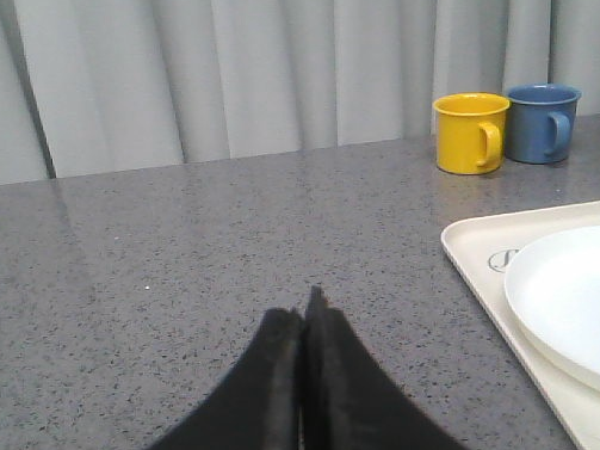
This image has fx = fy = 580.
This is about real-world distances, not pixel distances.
The spot at pixel (x=131, y=119) and the spot at pixel (x=146, y=301) are 31 centimetres apart.
Ranking the spot at pixel (x=193, y=419) and the spot at pixel (x=421, y=220) by depth, the farther comes out as the spot at pixel (x=421, y=220).
Of the two, the spot at pixel (x=131, y=119) and the spot at pixel (x=477, y=265), the one nearest the camera is the spot at pixel (x=477, y=265).
The spot at pixel (x=146, y=301) sits 45 centimetres from the camera.
The estimated depth of the spot at pixel (x=360, y=257) from the camera is 48 centimetres.
